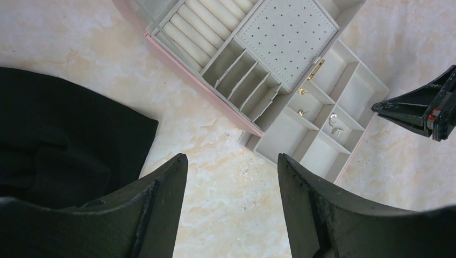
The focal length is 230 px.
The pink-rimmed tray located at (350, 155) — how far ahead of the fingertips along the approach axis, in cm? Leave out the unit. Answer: 14.6
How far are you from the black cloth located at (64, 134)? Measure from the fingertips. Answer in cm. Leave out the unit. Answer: 20.6
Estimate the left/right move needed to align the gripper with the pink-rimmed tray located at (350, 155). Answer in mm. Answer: right by 208
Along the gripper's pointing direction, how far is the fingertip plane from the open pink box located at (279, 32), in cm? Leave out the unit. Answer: 20.3
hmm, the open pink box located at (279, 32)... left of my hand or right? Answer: right
